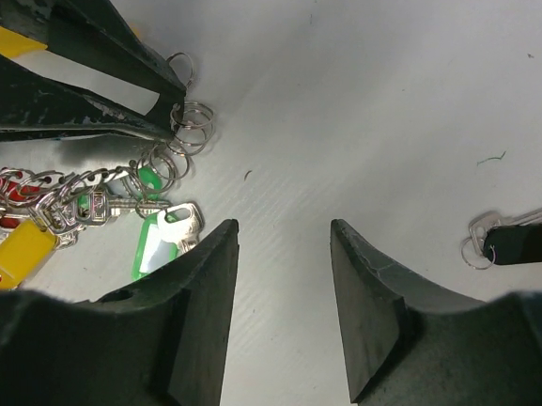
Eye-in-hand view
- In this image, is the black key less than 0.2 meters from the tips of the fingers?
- yes
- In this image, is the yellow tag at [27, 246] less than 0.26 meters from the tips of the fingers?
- yes
